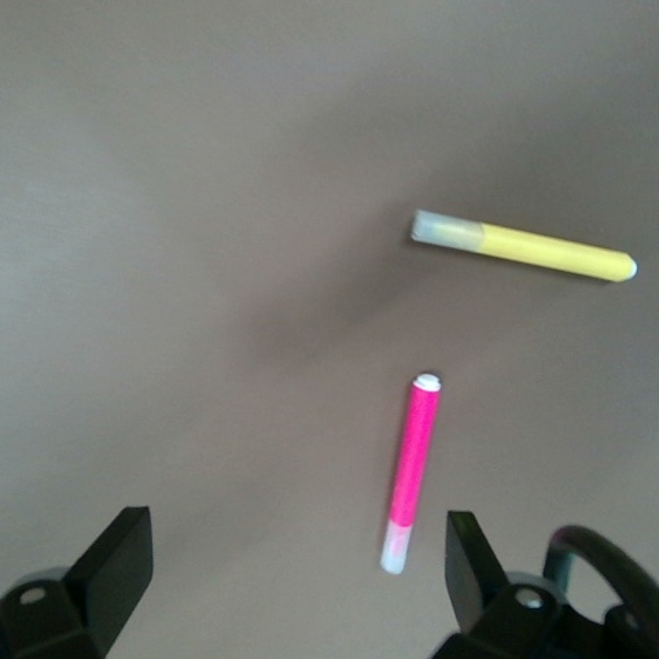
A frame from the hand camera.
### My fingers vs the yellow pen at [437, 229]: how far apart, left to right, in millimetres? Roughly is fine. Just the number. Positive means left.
-64

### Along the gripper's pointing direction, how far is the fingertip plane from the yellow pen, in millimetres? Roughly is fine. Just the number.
125

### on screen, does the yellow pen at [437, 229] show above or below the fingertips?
above

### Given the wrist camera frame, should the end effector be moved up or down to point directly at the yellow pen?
up

